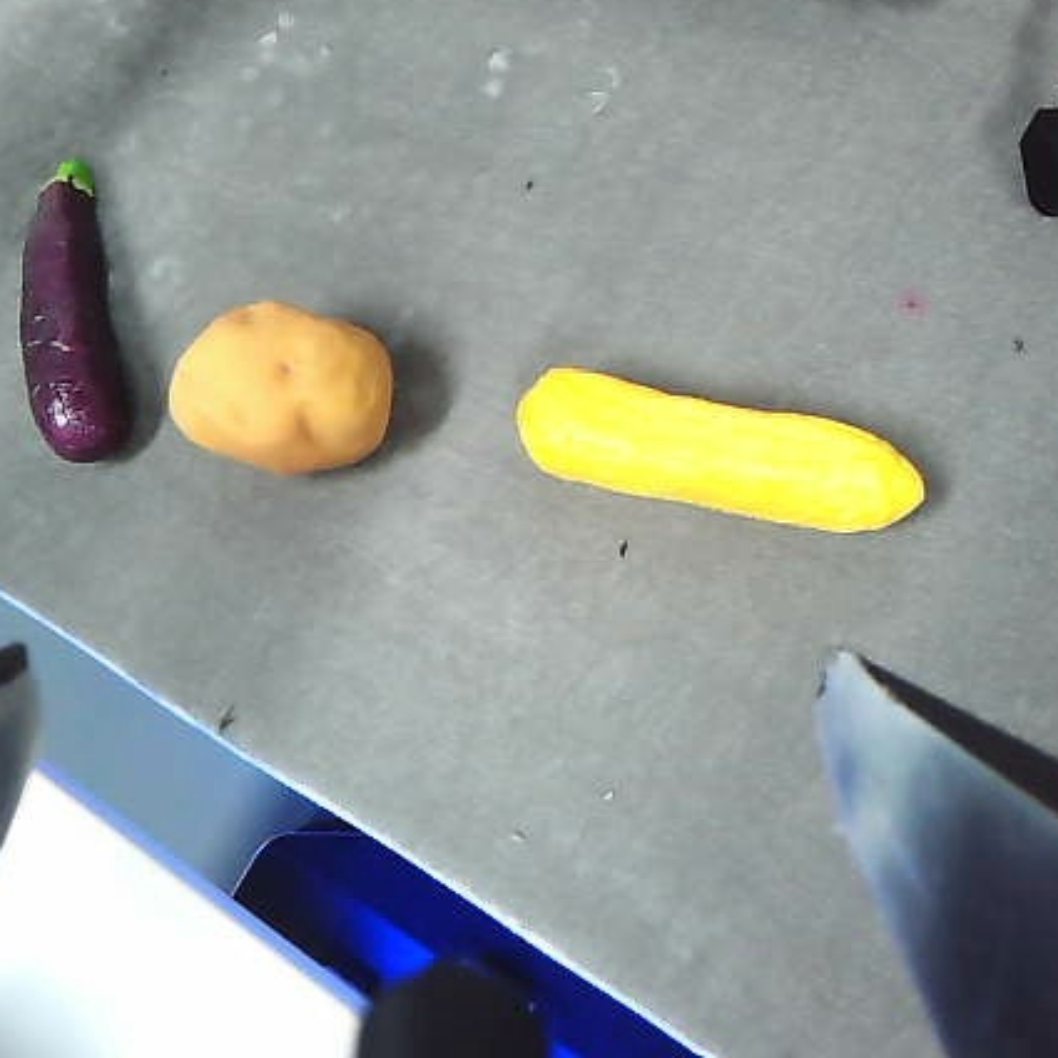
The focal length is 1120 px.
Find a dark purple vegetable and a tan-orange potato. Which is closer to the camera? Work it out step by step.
Dark purple vegetable: pixel (73, 319), depth ≈ 47.9 cm
Tan-orange potato: pixel (280, 384), depth ≈ 40.5 cm
Compare the depths: 40.5 < 47.9
Closer to the camera: tan-orange potato
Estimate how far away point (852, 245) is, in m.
0.409
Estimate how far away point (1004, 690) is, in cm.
34.1
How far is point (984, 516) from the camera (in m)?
0.361
